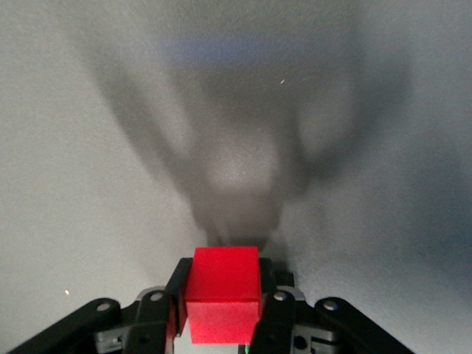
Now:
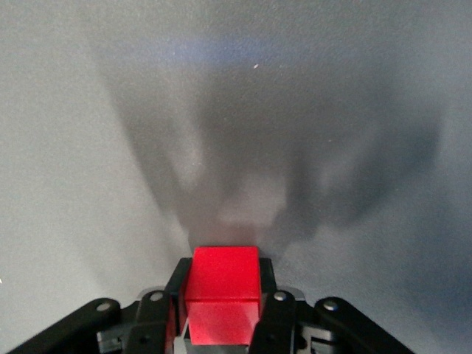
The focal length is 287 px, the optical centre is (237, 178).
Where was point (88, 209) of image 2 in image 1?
[141, 224]
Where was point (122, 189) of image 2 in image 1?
[170, 203]
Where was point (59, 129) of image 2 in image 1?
[111, 159]
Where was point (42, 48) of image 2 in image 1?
[93, 92]
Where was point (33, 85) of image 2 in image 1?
[87, 124]
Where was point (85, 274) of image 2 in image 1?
[142, 280]
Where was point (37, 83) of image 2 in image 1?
[90, 123]
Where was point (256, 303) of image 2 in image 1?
moved
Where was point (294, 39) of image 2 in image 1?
[314, 56]
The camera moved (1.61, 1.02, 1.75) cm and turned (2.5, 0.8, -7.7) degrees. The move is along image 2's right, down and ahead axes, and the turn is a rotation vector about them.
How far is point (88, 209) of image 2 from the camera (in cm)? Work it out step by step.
Match in image 1: (141, 224)
Lens distortion: small
Without the rotation = (141, 224) rotated by (-2.5, -0.8, 7.7) degrees = (130, 223)
Disparity in x = 130 - 88 = 42 px
Pixels from centre = 130 - 237 = -107 px
Depth = (focal length · move right - pixels from centre · move ahead) / disparity = (287 · 1.61 - (-107) · 1.75) / 42 = (462.07 - (-187.25)) / 42 = 649.32 / 42 = 15.5 cm
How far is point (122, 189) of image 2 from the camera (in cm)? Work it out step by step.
Match in image 1: (170, 203)
Lens distortion: small
Without the rotation = (170, 203) rotated by (-2.5, -0.8, 7.7) degrees = (162, 206)
Disparity in x = 162 - 122 = 40 px
Pixels from centre = 162 - 237 = -75 px
Depth = (focal length · move right - pixels from centre · move ahead) / disparity = (287 · 1.61 - (-75) · 1.75) / 40 = (462.07 - (-131.25)) / 40 = 593.32 / 40 = 14.8 cm
